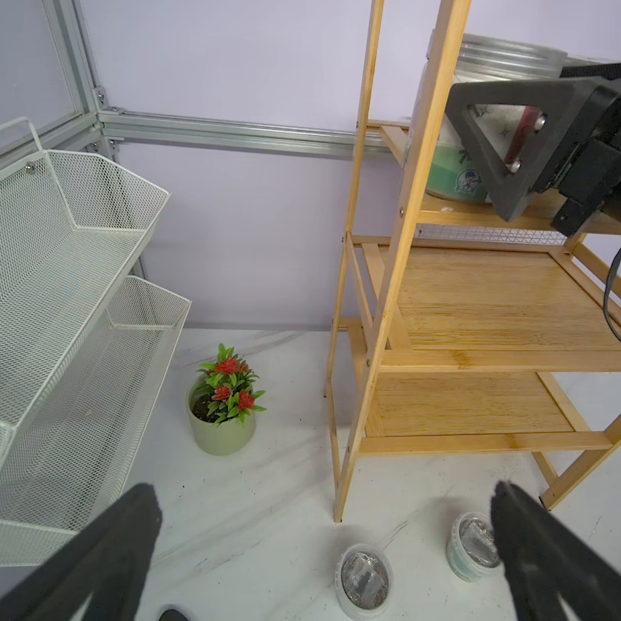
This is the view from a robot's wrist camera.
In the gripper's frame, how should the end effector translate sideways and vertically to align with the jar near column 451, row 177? Right by 8.2 centimeters, up by 5.4 centimeters.
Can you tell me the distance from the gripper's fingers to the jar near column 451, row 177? 20.9 centimeters.
